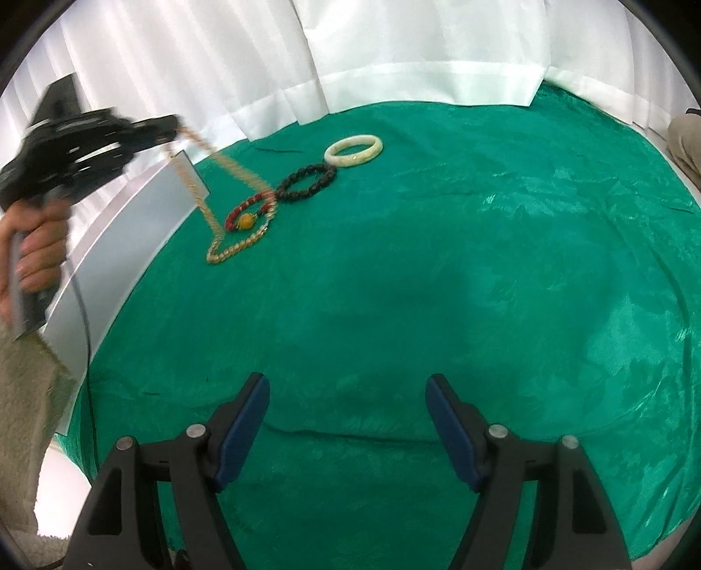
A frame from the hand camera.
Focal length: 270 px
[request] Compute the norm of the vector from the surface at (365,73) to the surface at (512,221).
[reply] 44.9 cm.
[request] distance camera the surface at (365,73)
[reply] 39.3 cm.
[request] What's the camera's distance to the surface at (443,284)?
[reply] 17.1 cm.
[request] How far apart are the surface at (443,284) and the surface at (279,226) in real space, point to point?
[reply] 17.7 cm.
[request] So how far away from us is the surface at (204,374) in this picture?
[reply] 18.4 cm.
